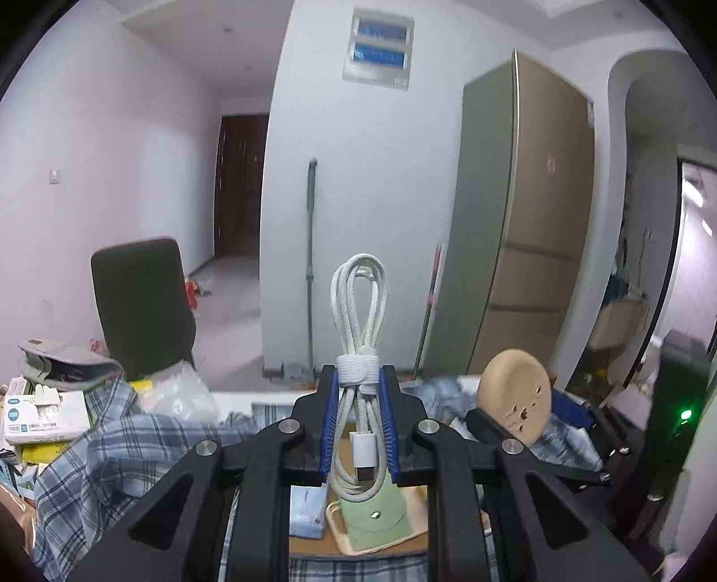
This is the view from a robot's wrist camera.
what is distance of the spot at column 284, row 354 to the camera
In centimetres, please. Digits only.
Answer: 149.9
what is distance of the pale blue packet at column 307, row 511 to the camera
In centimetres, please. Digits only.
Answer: 21.6
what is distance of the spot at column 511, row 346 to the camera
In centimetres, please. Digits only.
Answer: 107.9
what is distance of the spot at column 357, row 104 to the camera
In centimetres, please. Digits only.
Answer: 105.7
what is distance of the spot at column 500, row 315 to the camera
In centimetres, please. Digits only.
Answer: 100.9
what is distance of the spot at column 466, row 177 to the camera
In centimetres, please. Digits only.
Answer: 114.7
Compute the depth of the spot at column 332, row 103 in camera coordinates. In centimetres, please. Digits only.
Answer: 103.9
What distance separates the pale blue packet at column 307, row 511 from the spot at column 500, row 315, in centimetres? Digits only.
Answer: 102.2
